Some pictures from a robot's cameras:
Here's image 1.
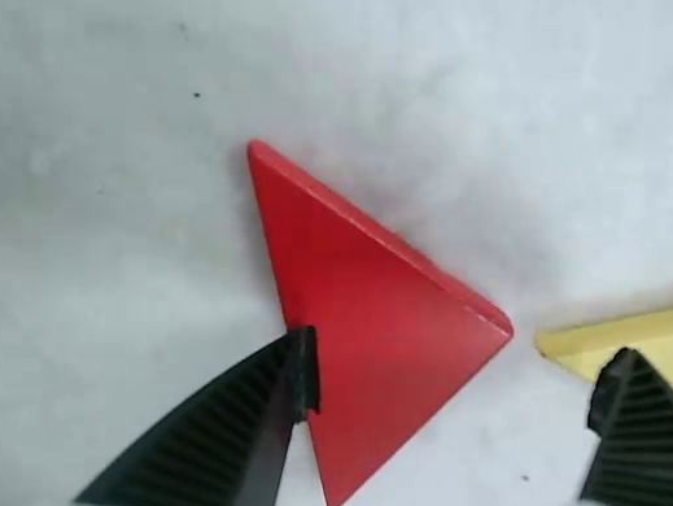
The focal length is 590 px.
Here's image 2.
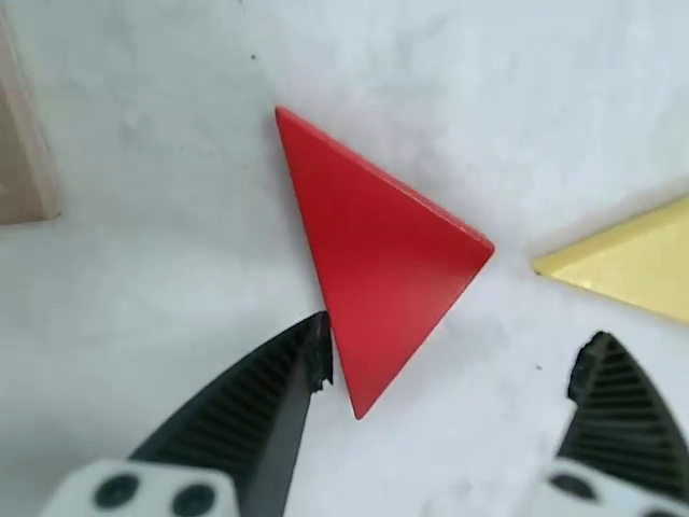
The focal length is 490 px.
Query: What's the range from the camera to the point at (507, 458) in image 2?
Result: about 170 millimetres
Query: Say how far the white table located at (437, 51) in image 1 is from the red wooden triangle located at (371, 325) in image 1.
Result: about 55 millimetres
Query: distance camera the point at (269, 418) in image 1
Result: about 102 millimetres
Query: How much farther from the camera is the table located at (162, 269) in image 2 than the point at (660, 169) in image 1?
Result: 24 millimetres
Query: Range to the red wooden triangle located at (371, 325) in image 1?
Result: about 123 millimetres
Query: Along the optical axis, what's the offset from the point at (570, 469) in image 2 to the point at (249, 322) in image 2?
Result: about 74 millimetres
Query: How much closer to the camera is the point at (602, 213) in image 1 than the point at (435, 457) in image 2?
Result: 46 millimetres
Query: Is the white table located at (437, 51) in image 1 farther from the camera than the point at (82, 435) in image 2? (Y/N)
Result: N
